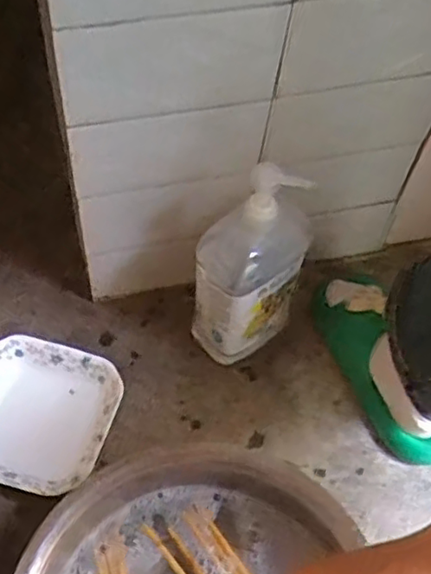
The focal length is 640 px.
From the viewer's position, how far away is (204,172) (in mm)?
687

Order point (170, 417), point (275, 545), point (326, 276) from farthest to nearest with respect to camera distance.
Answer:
point (326, 276), point (170, 417), point (275, 545)

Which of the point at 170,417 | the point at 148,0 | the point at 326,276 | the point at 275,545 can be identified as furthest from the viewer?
the point at 326,276

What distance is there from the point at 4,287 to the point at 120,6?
1.513ft

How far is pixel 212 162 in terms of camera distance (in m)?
0.68

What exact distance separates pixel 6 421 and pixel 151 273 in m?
0.25

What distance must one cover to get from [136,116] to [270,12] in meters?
0.14

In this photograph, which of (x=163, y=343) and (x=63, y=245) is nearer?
(x=163, y=343)

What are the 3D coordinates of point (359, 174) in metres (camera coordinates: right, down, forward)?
(0.169, -0.132, 0.779)

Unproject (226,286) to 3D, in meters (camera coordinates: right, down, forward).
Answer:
(0.011, 0.000, 0.670)

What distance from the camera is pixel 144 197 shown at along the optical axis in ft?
2.27

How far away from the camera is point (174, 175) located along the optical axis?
2.202ft

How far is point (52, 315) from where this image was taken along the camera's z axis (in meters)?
0.82

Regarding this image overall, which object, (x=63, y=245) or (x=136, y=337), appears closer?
(x=136, y=337)

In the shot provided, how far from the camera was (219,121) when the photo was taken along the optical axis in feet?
2.08

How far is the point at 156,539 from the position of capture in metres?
0.63

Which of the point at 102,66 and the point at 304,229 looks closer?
the point at 102,66

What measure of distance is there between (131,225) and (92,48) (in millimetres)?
235

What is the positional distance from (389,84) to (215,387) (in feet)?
1.26

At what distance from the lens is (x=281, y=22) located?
564 millimetres

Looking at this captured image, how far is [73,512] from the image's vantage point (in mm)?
587

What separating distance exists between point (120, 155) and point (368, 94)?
0.26 m

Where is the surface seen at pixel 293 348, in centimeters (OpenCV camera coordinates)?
(10.0, 7.9, 82.3)
